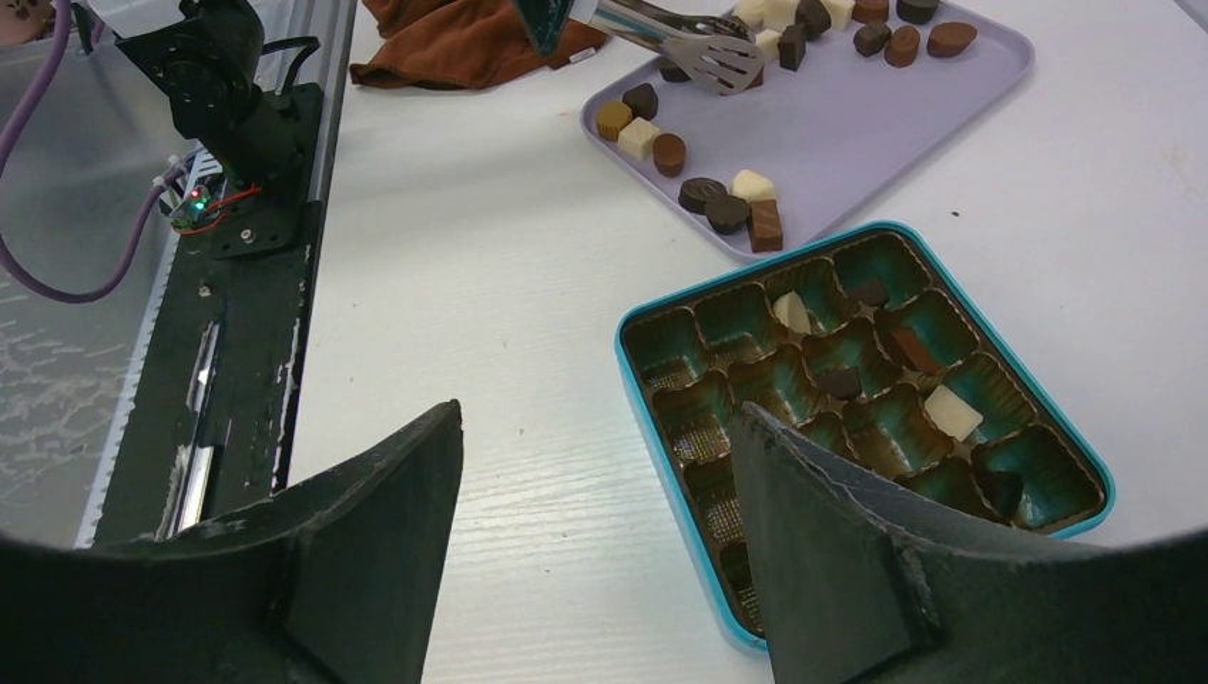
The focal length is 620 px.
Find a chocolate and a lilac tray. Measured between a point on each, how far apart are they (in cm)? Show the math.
Chocolate: pixel (953, 34), depth ~ 47.6 cm
Lilac tray: pixel (841, 121), depth ~ 46.7 cm
Offset across the image ~ 11.7 cm
Depth offset = 47.6 - 46.7 = 0.9 cm
Total distance = sqrt(offset across the image**2 + depth offset**2) = sqrt(11.7**2 + 0.9**2) = 11.7 cm
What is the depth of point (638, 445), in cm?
36.5
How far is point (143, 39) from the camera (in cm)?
38.9
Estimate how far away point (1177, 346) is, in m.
0.351
